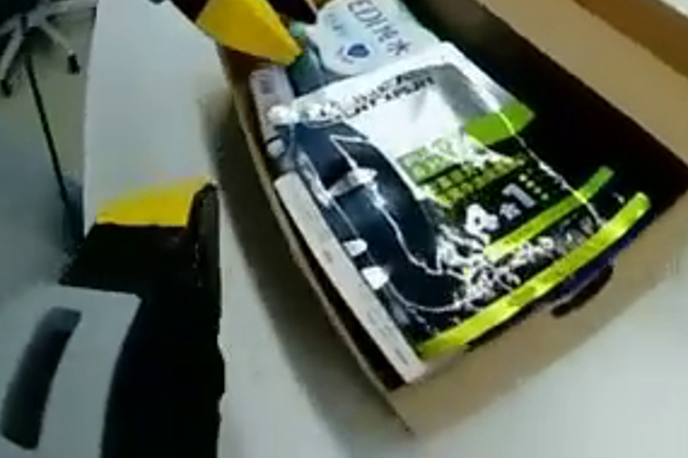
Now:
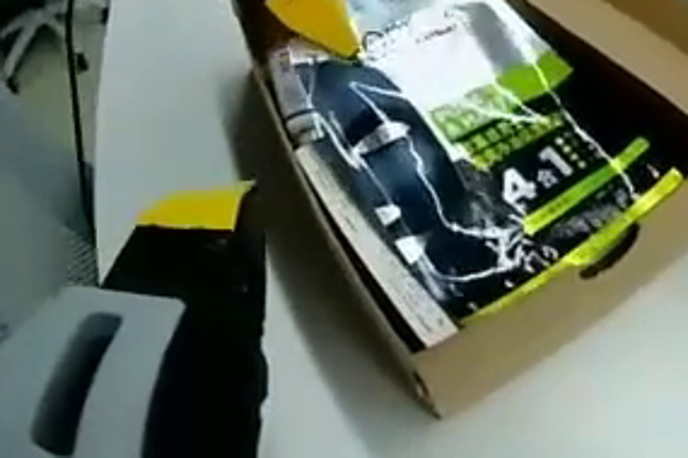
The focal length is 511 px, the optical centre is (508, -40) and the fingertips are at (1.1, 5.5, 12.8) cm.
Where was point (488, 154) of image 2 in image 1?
[452, 193]
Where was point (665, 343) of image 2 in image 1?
[642, 370]
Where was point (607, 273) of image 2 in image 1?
[579, 311]
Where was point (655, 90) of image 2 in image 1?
[631, 118]
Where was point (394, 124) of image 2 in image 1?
[363, 170]
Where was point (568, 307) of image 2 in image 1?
[537, 341]
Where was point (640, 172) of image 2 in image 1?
[605, 199]
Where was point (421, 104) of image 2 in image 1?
[388, 151]
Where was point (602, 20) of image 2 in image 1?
[585, 37]
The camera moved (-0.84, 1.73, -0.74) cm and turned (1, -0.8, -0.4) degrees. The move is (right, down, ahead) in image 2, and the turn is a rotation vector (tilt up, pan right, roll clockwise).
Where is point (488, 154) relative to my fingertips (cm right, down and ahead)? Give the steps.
Match in image 1: (452, 193)
Lens distortion: too large to triangulate
Estimated depth ≈ 20.4 cm
Right of the camera ≈ -0.8 cm
Down from the camera ≈ 8.2 cm
From the fingertips = (right, down, depth) - fingertips = (-0.8, 8.2, 20.4) - (1.1, 5.5, 12.8) = (-1.9, 2.7, 7.6) cm
Would the fingertips close on that exact spot? no
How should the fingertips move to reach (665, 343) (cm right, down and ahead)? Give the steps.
Match in image 1: (642, 370)
Lens distortion: too large to triangulate
Estimated depth ≈ 18.2 cm
Right of the camera ≈ 7.4 cm
Down from the camera ≈ 18.1 cm
From the fingertips = (right, down, depth) - fingertips = (7.4, 18.1, 18.2) - (1.1, 5.5, 12.8) = (6.3, 12.6, 5.4) cm
Would the fingertips close on that exact spot? no
